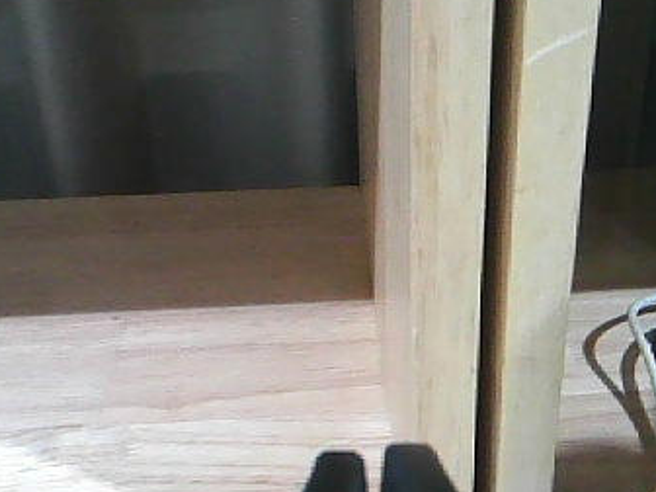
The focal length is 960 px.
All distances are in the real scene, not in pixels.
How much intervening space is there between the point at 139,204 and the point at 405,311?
1.031 ft

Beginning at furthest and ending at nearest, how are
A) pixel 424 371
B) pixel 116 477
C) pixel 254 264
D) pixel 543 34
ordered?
pixel 254 264 → pixel 116 477 → pixel 424 371 → pixel 543 34

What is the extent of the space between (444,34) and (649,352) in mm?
210

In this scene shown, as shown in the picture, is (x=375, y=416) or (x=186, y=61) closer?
(x=375, y=416)

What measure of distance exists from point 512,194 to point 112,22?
41.9 centimetres

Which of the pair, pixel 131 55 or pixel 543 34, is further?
pixel 131 55

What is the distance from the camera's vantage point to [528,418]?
0.254 metres

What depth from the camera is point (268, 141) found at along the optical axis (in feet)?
2.048

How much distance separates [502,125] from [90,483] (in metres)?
0.197

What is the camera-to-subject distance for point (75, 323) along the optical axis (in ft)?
1.392

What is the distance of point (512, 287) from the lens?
234 millimetres

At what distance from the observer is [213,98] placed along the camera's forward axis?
0.610m

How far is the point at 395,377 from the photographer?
1.014 ft

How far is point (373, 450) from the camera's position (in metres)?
0.340

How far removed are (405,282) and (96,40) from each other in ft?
1.330

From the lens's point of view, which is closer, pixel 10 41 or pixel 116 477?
pixel 116 477

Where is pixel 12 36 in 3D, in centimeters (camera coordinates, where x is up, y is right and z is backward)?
(12.4, -18.6, -58.7)

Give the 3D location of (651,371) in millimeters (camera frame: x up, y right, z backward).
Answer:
(-47, 121, -356)

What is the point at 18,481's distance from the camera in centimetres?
33.4

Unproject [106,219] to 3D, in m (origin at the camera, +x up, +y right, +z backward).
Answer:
(0.014, -0.117, -0.517)

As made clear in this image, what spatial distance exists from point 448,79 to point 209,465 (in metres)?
0.184

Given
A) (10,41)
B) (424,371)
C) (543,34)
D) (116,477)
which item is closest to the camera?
(543,34)

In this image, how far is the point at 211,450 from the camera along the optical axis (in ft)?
1.125
